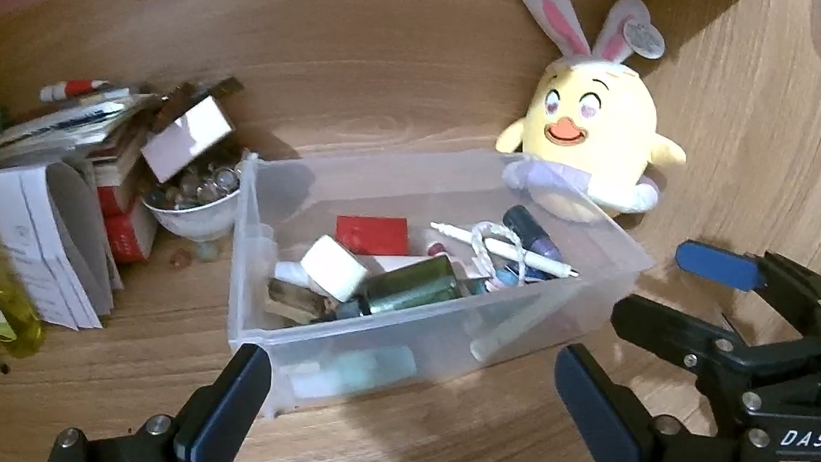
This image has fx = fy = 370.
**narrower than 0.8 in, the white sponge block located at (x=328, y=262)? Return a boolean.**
false

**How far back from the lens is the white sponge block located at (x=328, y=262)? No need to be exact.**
approx. 8 in

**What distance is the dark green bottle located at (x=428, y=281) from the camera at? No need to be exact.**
approx. 8 in

